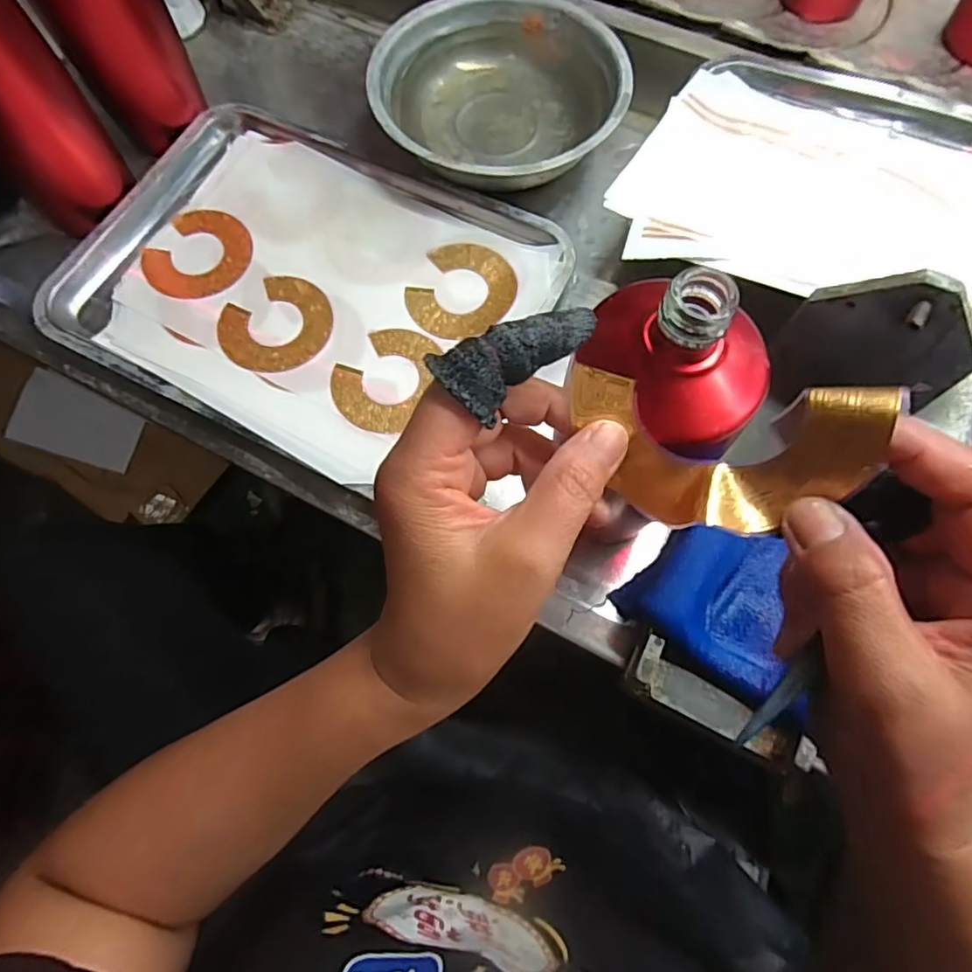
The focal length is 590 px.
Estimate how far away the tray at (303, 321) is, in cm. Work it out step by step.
Edges: (187, 128), (548, 312)
True size ≈ 30.7 cm
Size in pixels = √((548 − 187)² + (312 − 128)²) = 405 px
Distance from the camera = focal length × true size / size in pixels = 590 × 30.7 / 405 = 44.7 cm
